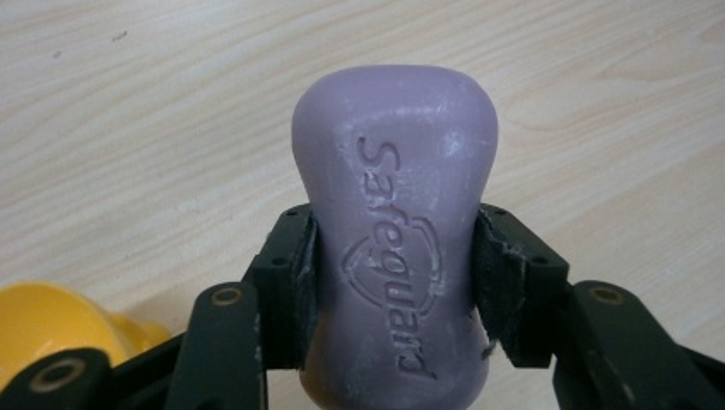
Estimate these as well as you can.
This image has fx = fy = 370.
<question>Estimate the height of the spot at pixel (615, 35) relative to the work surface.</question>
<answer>roughly 0.0 cm</answer>
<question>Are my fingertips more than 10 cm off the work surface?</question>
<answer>no</answer>
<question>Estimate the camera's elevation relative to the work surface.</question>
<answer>roughly 19.2 cm</answer>
